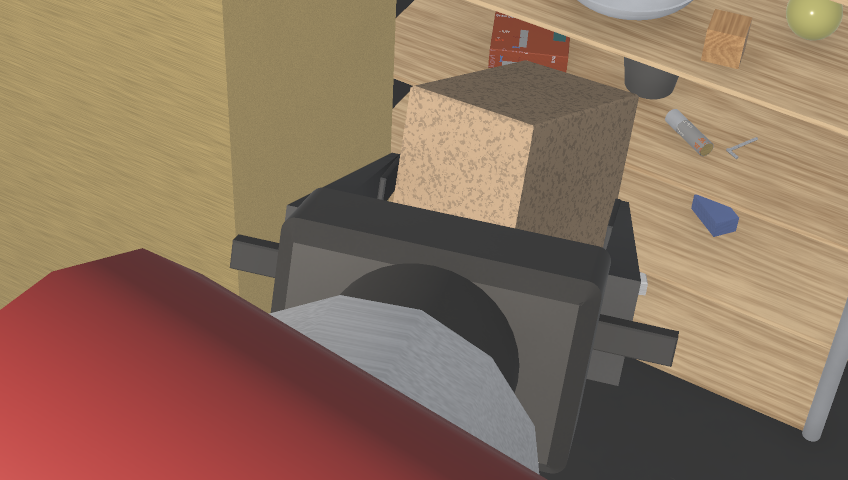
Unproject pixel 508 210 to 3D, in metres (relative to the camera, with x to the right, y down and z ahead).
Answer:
(0.027, -0.010, 0.482)

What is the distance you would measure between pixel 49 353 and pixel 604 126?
0.305m

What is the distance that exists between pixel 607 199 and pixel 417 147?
0.260 feet

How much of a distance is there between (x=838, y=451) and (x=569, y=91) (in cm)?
126.9

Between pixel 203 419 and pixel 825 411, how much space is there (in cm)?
151.2

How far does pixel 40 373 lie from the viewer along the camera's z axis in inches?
9.25

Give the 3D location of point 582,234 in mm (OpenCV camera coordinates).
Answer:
(56, -2, 527)

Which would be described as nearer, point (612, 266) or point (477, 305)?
point (477, 305)

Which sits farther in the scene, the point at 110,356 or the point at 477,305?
the point at 477,305

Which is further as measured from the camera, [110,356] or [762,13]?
[762,13]

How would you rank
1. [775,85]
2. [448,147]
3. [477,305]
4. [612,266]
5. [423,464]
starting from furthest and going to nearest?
[775,85], [448,147], [612,266], [477,305], [423,464]

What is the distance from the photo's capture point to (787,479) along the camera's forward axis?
5.408ft

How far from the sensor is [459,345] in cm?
30.3

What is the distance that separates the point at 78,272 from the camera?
0.833 ft

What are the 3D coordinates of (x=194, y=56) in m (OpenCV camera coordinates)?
(-0.196, -0.157, 1.275)

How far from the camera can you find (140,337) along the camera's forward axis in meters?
0.241

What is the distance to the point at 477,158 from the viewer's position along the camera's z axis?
0.484 meters

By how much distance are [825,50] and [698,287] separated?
299mm

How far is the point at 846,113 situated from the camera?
1.453m

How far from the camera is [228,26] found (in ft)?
4.077

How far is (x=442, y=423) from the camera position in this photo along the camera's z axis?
0.252m

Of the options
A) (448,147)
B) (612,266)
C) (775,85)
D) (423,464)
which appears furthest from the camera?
(775,85)

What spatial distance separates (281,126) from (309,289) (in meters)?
1.034
